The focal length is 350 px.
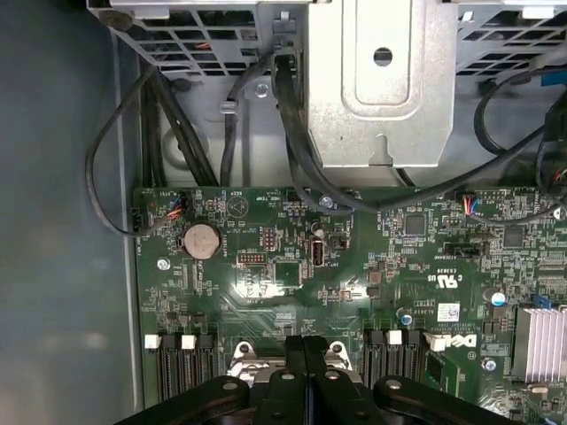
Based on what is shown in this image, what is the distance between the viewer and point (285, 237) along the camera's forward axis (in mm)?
204

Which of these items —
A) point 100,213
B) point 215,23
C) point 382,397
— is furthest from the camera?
point 100,213

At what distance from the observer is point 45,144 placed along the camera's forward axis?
0.13 metres

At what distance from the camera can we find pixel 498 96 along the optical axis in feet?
0.69

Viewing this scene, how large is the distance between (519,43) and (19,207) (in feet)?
0.68

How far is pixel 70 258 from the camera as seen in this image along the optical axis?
0.15m

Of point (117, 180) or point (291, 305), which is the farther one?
point (291, 305)

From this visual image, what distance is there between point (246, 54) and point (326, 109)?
0.232ft

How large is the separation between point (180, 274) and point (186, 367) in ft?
0.18

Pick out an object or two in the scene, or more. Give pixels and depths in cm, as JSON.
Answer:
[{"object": "silver drive cage", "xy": [381, 88], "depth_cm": 11.5}]

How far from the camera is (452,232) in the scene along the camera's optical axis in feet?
0.67

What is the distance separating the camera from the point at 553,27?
133 mm

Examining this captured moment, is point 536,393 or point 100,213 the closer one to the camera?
point 100,213

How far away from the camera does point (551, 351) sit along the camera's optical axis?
0.661 ft

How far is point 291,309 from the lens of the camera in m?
0.21

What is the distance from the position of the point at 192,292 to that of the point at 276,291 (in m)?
0.05

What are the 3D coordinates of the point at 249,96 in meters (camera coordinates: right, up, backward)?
(-0.019, 0.071, -0.206)

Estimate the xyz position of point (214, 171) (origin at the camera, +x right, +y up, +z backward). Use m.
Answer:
(-0.041, 0.028, -0.215)
